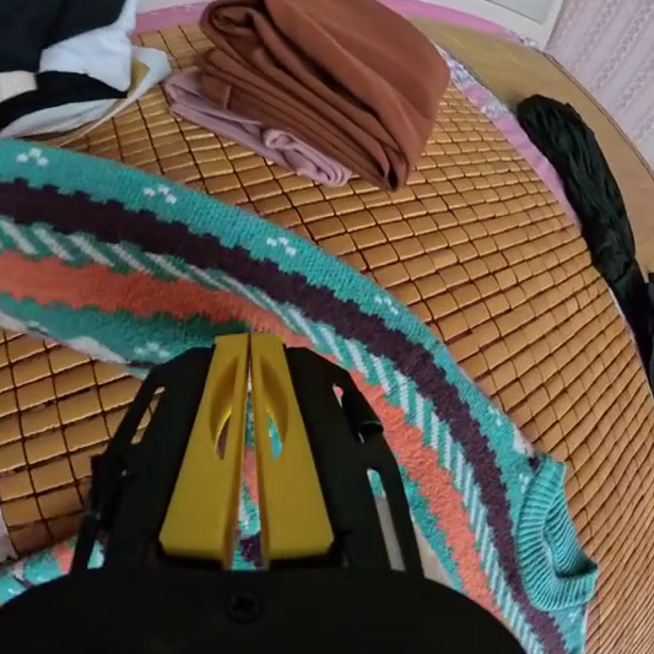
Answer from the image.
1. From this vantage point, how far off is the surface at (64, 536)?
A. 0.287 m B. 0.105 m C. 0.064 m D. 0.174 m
D. 0.174 m
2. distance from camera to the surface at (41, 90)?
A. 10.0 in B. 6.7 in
B. 6.7 in
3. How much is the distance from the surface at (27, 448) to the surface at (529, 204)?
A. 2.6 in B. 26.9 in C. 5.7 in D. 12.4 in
B. 26.9 in
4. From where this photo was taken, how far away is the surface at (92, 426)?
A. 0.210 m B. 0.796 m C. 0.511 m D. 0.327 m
A. 0.210 m
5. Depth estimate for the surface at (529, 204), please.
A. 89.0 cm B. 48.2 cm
B. 48.2 cm
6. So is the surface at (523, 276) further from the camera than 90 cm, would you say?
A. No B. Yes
A. No
